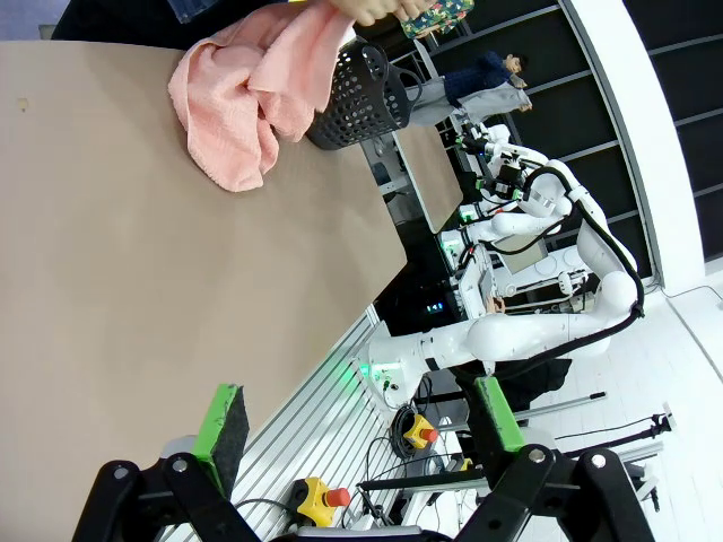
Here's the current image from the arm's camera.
| Euclidean distance the towel at pixel (243, 102) to the basket at pixel (356, 95) | 292 mm |
| the towel at pixel (243, 102) observed depth | 576 mm |
| the basket at pixel (356, 95) z-depth | 787 mm |
| pixel (427, 16) distance from viewpoint | 2480 mm |
| camera-to-pixel (51, 318) distance | 322 mm |
